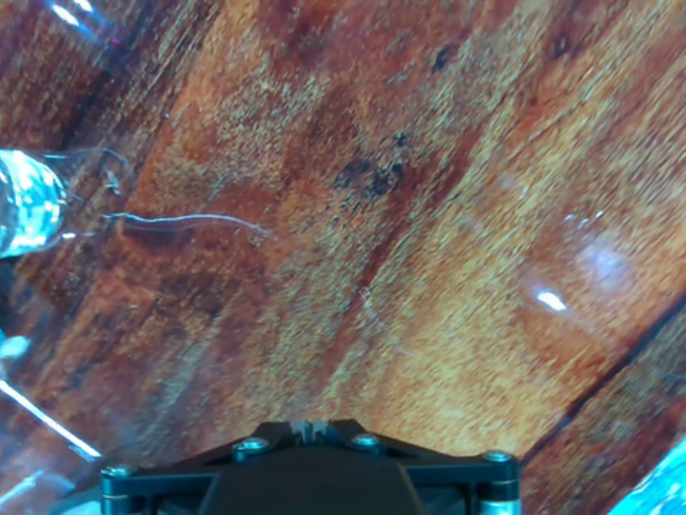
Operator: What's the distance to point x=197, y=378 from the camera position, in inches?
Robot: Somewhere near 18 in.
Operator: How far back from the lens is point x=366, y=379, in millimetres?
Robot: Looks like 450 mm.
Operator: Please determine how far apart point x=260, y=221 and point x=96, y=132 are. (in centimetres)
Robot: The distance is about 14 cm.
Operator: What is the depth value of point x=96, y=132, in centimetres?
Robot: Approximately 46 cm.
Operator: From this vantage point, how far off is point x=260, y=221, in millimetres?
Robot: Roughly 447 mm from the viewpoint.
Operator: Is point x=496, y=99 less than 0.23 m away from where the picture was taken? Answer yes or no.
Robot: no
